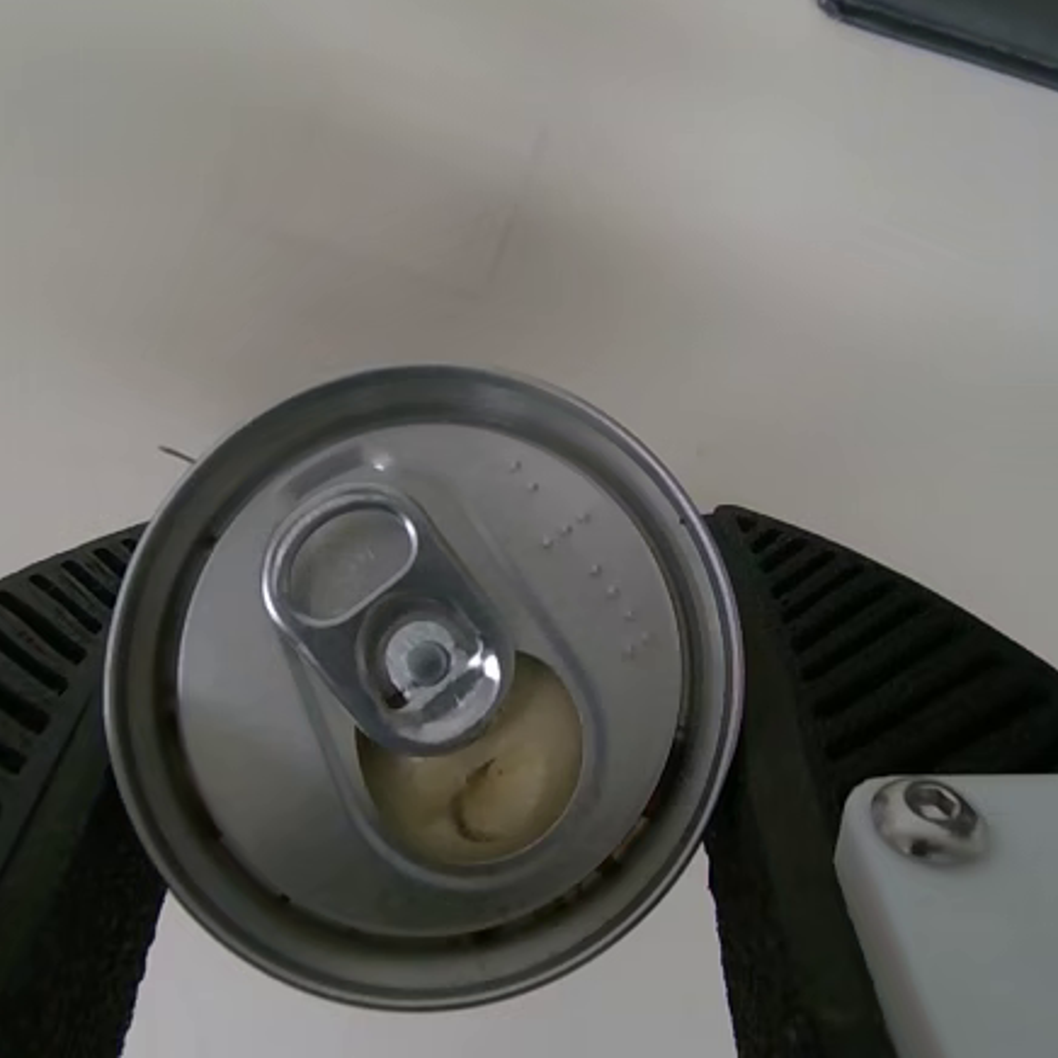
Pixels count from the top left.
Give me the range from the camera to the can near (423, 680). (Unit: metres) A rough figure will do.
0.08 m or so.
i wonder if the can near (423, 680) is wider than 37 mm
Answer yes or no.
Yes.
